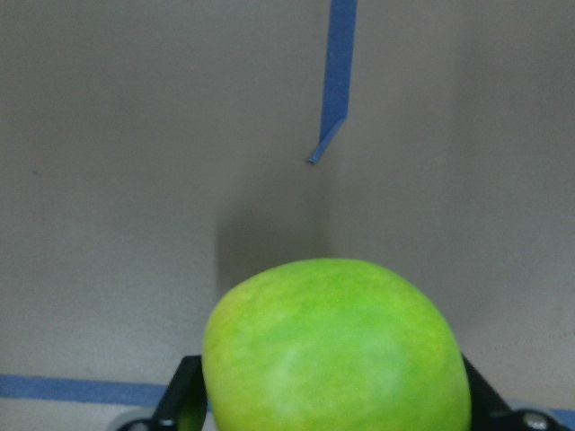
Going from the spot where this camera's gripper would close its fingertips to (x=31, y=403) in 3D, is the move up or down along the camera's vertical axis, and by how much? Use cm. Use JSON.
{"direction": "down", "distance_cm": 2.1}

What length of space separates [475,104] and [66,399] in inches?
7.94

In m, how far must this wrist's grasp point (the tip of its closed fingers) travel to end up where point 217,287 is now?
0.050

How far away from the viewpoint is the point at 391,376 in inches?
4.17

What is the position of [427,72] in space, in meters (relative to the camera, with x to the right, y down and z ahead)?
(0.052, -0.054, 0.158)

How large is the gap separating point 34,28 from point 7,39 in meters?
0.011

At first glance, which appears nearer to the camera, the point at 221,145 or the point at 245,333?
the point at 245,333

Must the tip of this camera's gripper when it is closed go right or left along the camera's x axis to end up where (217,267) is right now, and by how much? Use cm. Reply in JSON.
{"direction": "left", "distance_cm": 4.0}

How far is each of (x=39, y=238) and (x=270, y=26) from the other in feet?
0.402

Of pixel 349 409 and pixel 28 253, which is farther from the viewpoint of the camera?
pixel 28 253

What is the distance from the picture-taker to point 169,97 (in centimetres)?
16.0

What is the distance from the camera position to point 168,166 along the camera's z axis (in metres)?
0.162

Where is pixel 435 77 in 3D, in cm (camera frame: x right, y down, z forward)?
(5.5, -5.2, 15.8)

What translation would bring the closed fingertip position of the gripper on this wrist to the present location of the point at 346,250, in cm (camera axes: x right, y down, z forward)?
(1.1, -4.4, 0.5)

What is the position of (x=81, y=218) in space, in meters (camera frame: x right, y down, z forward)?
(-0.082, 0.001, 0.164)

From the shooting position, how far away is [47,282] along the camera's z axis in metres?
0.167

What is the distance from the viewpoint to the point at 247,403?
108 millimetres

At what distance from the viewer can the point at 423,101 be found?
15.9 centimetres

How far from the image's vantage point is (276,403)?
0.105 meters

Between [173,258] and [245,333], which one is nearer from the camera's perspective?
[245,333]

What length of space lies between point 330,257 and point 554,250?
0.089m

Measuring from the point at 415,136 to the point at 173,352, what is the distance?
5.06 inches

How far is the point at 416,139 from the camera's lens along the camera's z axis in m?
0.160

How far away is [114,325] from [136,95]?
0.301 feet

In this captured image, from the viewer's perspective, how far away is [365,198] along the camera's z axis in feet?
0.534
